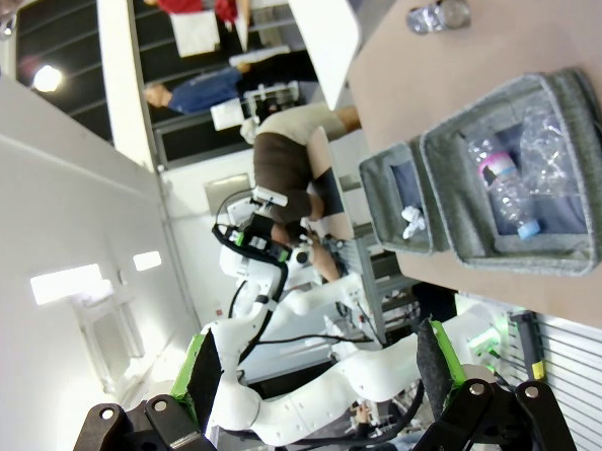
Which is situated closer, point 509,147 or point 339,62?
point 509,147

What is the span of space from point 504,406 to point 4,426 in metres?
2.067

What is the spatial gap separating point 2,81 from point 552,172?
288.3 centimetres

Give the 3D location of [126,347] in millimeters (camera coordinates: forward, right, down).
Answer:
(2971, -1574, 1085)

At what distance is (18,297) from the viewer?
1704 millimetres

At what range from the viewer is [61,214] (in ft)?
8.274

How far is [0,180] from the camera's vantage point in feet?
5.772

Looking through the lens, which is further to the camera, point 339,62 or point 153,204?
point 153,204

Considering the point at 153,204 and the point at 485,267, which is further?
the point at 153,204

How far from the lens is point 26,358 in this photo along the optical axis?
5.237 feet

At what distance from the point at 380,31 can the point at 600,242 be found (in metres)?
0.638

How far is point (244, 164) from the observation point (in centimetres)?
605.7

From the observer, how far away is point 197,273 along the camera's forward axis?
226.69 inches

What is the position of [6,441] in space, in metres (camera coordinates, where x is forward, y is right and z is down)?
(1.138, -1.422, 1.025)

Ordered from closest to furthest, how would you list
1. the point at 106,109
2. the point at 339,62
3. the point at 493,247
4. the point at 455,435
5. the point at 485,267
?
1. the point at 455,435
2. the point at 485,267
3. the point at 493,247
4. the point at 339,62
5. the point at 106,109

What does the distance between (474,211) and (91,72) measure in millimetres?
6516

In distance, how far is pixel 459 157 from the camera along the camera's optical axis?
0.566 metres

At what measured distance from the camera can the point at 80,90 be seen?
5.148 m

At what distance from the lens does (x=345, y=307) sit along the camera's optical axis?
2238 millimetres

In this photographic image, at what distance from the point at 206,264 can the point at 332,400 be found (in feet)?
17.266

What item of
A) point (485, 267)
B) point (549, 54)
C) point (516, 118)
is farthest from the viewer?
point (485, 267)

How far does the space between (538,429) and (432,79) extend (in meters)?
0.656

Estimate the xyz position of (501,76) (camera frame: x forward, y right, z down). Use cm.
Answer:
(44.4, 28.2, -21.3)
